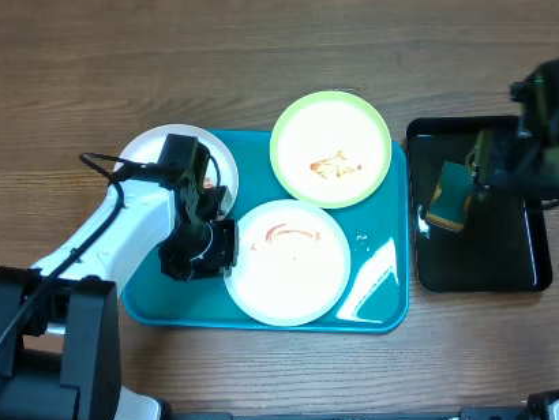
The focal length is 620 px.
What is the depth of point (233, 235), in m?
0.799
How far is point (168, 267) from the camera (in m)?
0.804
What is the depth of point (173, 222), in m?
0.640
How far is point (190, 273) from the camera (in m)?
0.797
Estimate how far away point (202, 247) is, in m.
0.765
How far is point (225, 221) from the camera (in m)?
0.813
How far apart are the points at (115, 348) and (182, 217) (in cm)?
21.3
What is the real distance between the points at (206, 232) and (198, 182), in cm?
6.5
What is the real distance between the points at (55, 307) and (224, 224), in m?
0.345
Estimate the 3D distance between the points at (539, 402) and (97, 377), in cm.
49.6
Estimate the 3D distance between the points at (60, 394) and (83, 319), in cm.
5.7
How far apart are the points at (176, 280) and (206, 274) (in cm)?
4.2
